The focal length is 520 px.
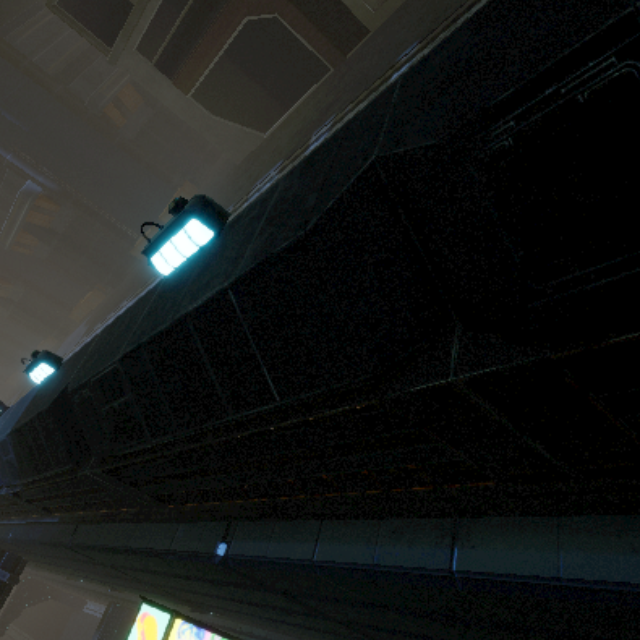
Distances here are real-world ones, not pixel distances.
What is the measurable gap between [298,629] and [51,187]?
2416 centimetres

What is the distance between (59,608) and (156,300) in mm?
47570

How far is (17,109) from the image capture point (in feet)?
73.8

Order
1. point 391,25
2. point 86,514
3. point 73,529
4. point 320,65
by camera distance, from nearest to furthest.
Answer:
point 86,514 < point 73,529 < point 391,25 < point 320,65

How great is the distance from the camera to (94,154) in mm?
24530

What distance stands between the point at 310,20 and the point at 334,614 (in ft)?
52.0

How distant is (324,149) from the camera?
3723 millimetres

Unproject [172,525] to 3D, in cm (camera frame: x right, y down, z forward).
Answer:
(-204, 276, 727)

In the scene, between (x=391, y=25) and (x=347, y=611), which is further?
(x=391, y=25)

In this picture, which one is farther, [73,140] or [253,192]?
[73,140]

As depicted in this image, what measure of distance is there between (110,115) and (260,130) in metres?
9.93

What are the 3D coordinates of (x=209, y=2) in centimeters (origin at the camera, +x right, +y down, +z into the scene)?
(-364, -1047, 1593)

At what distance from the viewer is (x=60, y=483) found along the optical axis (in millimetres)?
8632

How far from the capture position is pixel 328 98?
48.9ft

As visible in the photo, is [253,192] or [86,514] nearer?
[86,514]

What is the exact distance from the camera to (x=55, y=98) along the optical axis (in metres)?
23.9

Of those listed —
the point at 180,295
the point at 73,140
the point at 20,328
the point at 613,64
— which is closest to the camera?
the point at 613,64

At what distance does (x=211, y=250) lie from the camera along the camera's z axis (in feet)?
15.7

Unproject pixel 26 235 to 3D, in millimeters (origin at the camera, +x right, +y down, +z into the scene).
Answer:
(-16736, -4897, 28307)

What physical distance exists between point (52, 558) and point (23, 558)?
17.4ft

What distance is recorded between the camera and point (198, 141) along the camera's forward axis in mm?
27782

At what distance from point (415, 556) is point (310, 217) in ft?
8.51

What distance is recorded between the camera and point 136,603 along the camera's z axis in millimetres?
20137
